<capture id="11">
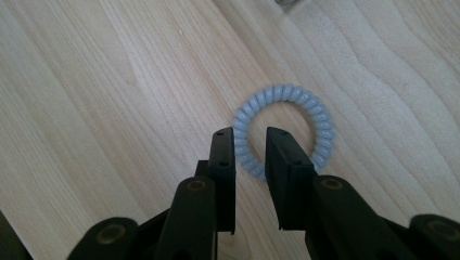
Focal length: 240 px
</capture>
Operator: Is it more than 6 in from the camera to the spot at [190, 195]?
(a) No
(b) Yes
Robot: (a)
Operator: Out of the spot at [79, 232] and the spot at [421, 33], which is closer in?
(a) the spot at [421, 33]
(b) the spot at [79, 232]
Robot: (a)
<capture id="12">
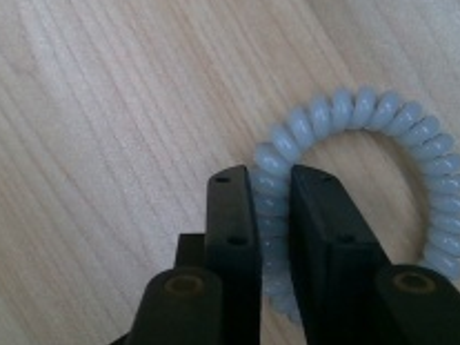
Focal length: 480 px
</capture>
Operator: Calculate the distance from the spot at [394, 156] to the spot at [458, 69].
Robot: 1.0 in
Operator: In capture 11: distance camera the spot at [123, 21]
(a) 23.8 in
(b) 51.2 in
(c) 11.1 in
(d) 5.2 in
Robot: (d)
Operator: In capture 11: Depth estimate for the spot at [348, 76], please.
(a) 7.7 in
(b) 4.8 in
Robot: (b)
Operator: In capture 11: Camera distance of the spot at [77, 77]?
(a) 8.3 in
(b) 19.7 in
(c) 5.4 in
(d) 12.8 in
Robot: (c)
